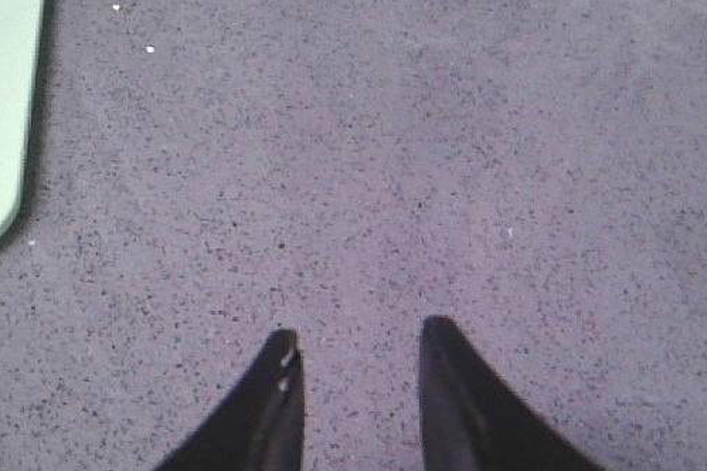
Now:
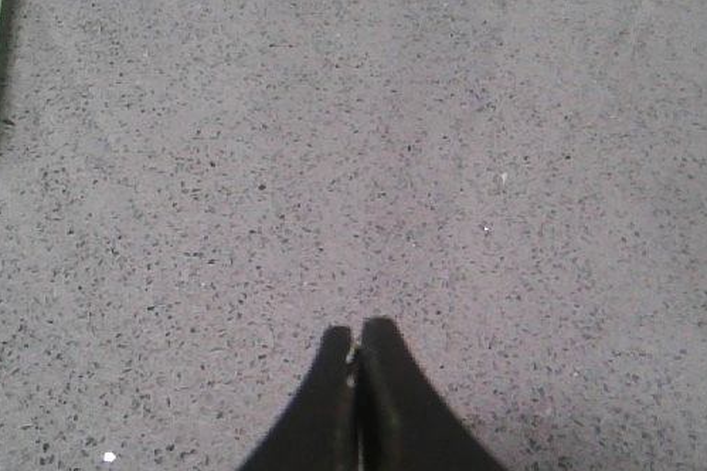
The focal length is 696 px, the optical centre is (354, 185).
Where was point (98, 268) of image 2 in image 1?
[130, 328]
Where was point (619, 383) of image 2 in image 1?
[623, 433]
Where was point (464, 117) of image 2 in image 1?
[471, 173]
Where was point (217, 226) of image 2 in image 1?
[240, 284]
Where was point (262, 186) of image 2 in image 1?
[282, 245]
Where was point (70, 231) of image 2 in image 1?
[103, 292]
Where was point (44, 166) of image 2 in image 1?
[78, 230]
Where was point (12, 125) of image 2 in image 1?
[47, 191]
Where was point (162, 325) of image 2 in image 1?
[190, 382]
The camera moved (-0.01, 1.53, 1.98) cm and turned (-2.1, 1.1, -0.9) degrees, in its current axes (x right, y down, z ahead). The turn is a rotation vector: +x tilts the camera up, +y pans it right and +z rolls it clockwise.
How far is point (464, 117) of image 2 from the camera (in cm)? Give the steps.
Same point in image 1: (471, 173)
Lens distortion: small
With the camera's turn undone = (471, 173) rotated by (2.1, -1.1, 0.9) degrees = (458, 149)
Shift in y = 149 - 117 = 32 px
Pixels from centre = 149 - 185 = -36 px
Depth = (focal length * move down - pixels from centre * move ahead) / shift = (696 * 1.53 - (-36) * 1.98) / 32 = (1064.88 - (-71.28)) / 32 = 1136.16 / 32 = 35.5 cm
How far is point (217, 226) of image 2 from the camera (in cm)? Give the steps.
Same point in image 1: (240, 284)
Lens distortion: small
With the camera's turn undone = (240, 284) rotated by (2.1, -1.1, 0.9) degrees = (225, 256)
Shift in y = 256 - 226 = 30 px
Pixels from centre = 256 - 185 = 71 px
Depth = (focal length * move down - pixels from centre * move ahead) / shift = (696 * 1.53 - 71 * 1.98) / 30 = (1064.88 - 140.58) / 30 = 924.3 / 30 = 30.8 cm
